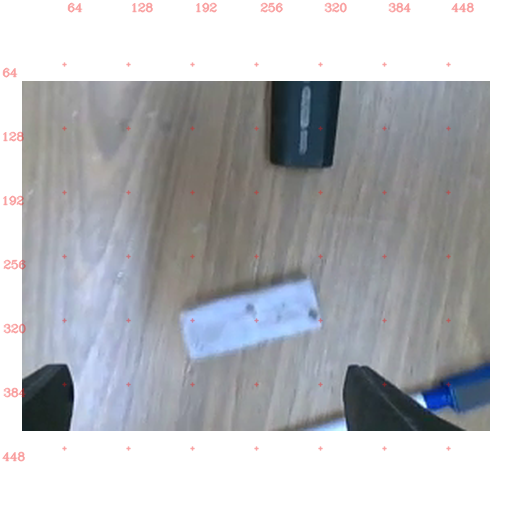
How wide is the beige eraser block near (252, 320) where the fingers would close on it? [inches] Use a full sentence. The real-world width of the beige eraser block near (252, 320) is close to 0.8 inches.
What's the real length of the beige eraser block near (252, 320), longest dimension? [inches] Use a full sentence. The maximum extent of the beige eraser block near (252, 320) is roughly 2.2 inches.
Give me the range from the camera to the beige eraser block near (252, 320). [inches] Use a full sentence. The beige eraser block near (252, 320) is at a depth of 9.8 inches.
